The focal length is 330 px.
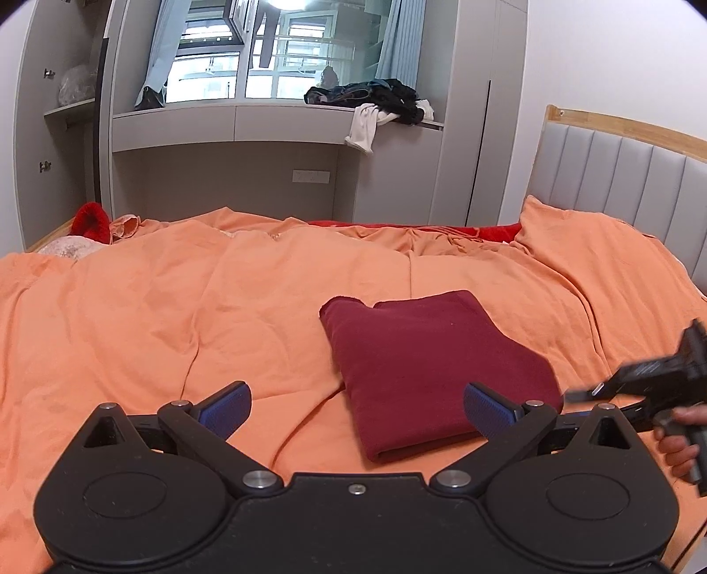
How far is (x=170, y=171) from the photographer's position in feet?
5.855

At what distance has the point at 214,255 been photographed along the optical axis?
1.937 ft

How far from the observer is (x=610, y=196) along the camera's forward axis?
3.287 feet

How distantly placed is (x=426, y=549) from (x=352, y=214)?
185.6 cm

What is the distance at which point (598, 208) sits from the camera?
107.3 cm

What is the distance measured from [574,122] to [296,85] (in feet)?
6.585

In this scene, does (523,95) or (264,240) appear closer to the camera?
(264,240)

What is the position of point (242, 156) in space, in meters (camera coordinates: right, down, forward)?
(-0.734, -0.965, 1.900)

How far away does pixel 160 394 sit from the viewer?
0.327m

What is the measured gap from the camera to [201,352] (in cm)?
39.8

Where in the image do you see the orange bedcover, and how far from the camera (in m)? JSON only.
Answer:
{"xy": [176, 309], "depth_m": 0.448}

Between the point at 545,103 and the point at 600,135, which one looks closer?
the point at 600,135

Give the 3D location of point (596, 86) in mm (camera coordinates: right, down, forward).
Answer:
(1241, -1135, 1078)

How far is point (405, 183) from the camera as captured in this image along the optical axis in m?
1.775

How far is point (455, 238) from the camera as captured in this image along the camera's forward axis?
1302 mm

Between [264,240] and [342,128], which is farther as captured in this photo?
[342,128]

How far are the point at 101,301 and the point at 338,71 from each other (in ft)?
8.494

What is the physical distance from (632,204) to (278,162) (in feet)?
6.564
